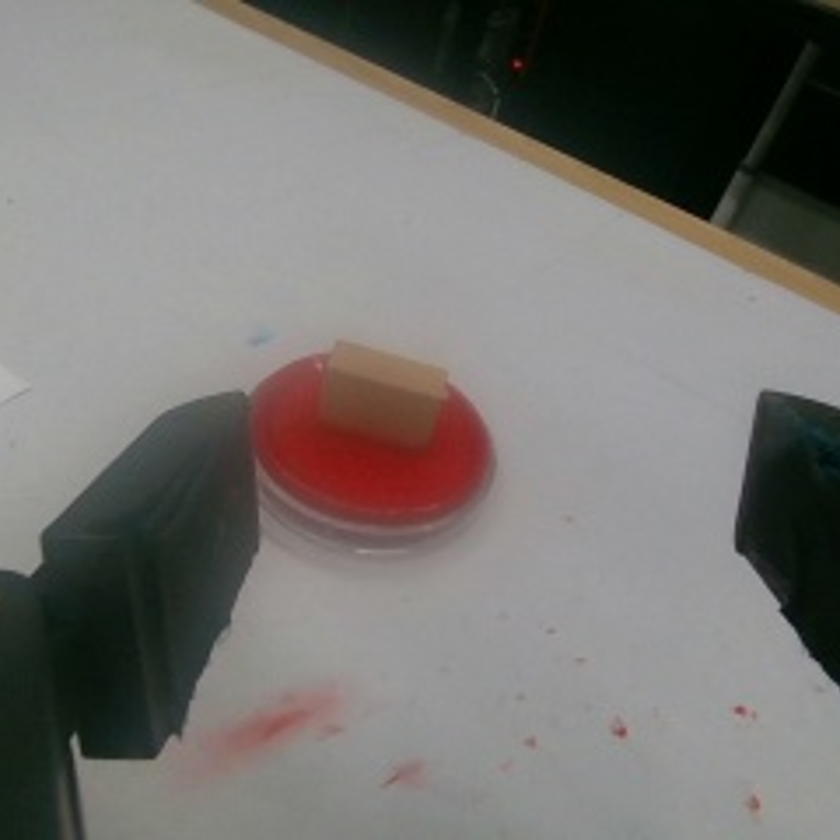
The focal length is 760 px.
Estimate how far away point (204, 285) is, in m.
0.301
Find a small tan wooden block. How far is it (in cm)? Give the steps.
Location: (383, 386)
Endpoints: (322, 378), (440, 412)
Size in the image = √((440 - 322)² + (412 - 378)²) = 123 px
Real size ≈ 3.6 cm
Depth = focal length · real size / size in the image = 760 · 3.6 / 123 = 22.2 cm
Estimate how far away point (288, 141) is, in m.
0.423
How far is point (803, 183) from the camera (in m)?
1.567
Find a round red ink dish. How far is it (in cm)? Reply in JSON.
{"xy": [362, 495], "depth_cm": 21.7}
